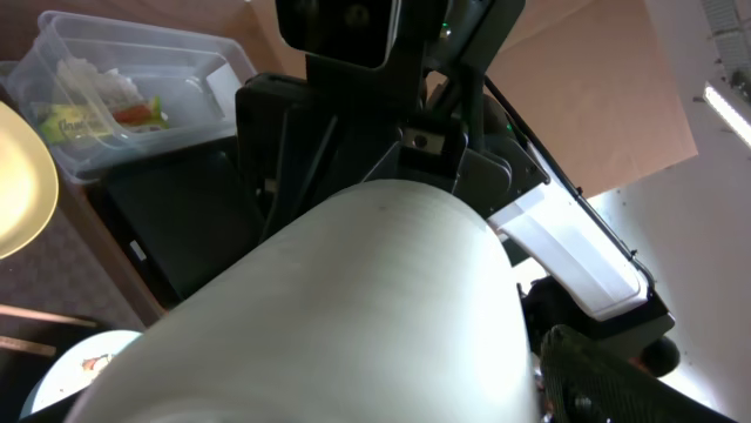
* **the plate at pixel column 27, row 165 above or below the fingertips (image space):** Above.
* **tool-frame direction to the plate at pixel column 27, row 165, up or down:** Down.
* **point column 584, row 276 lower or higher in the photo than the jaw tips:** Higher.
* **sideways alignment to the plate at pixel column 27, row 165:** 13.3 inches to the left.
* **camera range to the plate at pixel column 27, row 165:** 14.3 inches.
